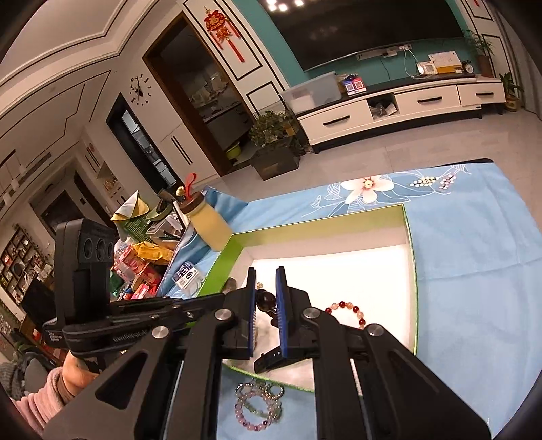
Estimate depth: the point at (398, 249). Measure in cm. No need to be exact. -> The point at (398, 249) sits about 24 cm away.
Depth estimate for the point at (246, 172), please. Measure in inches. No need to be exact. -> The depth is 95 in.
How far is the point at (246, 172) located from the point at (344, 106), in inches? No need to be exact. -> Just about 54 in.
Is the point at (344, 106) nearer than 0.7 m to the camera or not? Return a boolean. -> false
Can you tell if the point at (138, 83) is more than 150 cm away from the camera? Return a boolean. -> true
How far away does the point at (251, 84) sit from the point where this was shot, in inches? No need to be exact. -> The point at (251, 84) sits about 69 in away.
